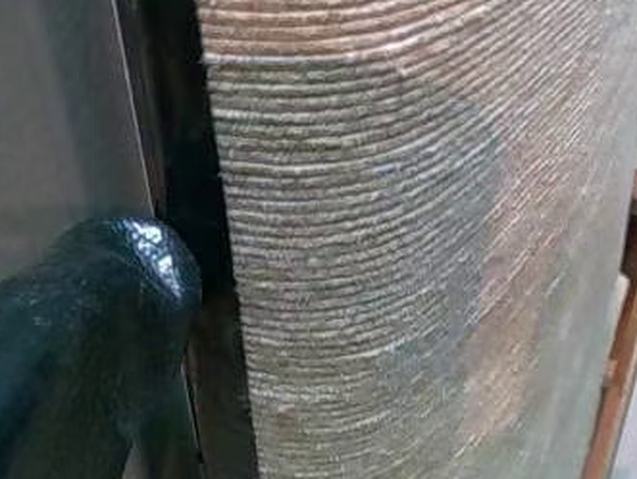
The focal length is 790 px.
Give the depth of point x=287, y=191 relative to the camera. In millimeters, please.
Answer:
89 mm.
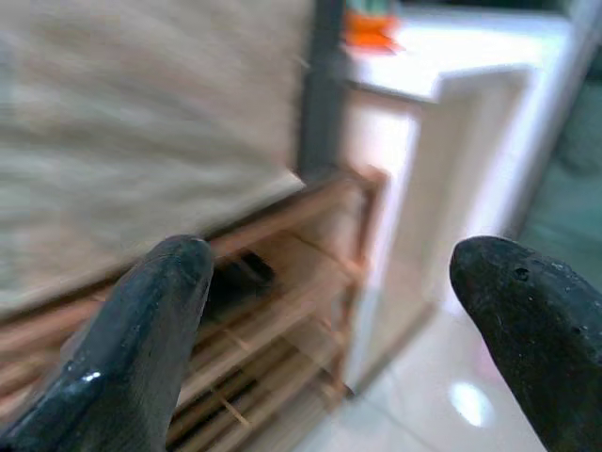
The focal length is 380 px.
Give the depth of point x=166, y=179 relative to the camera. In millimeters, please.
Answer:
326 mm.
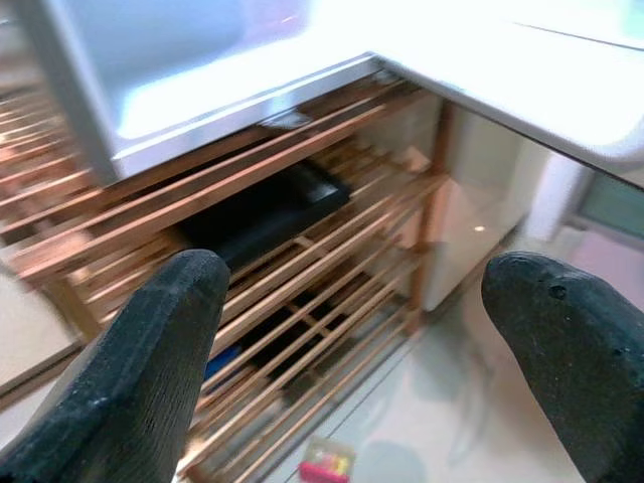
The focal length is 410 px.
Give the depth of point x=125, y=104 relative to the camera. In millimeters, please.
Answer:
333 mm.
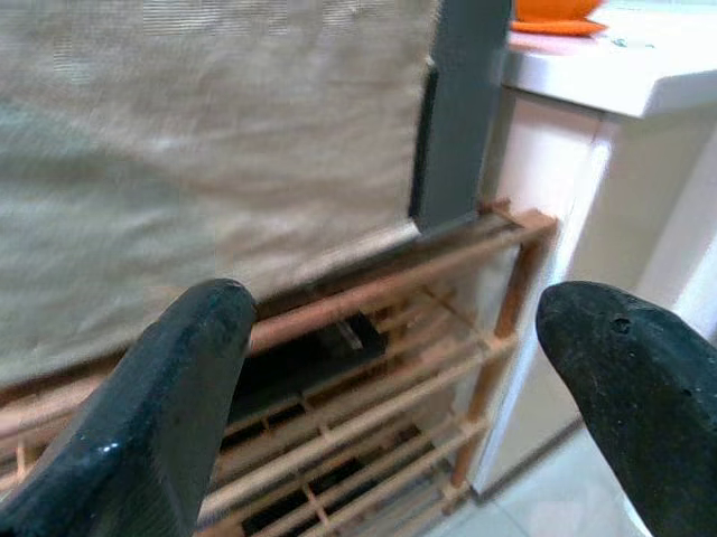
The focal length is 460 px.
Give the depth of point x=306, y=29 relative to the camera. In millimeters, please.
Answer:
254 mm.
